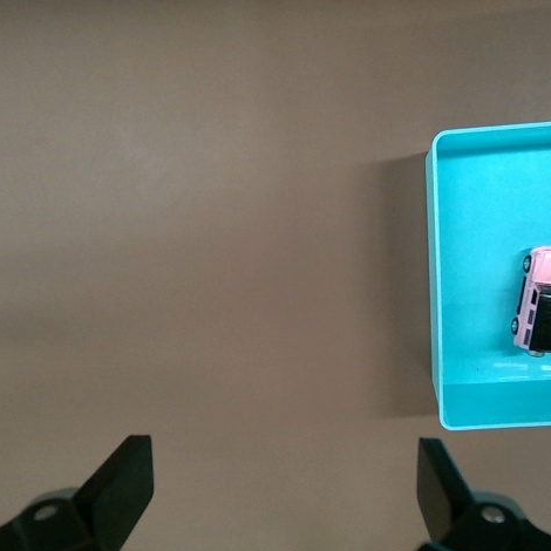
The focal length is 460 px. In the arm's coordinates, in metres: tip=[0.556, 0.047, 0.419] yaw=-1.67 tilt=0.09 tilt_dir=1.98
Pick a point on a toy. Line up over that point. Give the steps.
Toy: at (542, 322)
Going straight down, the gripper lands at: (333, 278)
Gap right in the picture ≈ 0.242 m
Gap up in the picture ≈ -0.047 m
Picture right, in the arm's axes = (cos(yaw), sin(yaw)) = (cos(-1.67), sin(-1.67)) = (-0.099, -0.995)
Picture up, in the arm's axes = (-sin(yaw), cos(yaw)) = (0.995, -0.099)
Move = gap right × picture right + gap up × picture up = 0.242 × (-0.099, -0.995) + (-0.047) × (0.995, -0.099) = (-0.071, -0.236) m
Target = tip + move = (0.556, 0.047) + (-0.071, -0.236) = (0.485, -0.189) m
Distance to move = √((-0.071)² + (-0.236)²) = 0.246 m
Lined up already (within 0.02 m)? 0.246 ≥ 0.02, so no
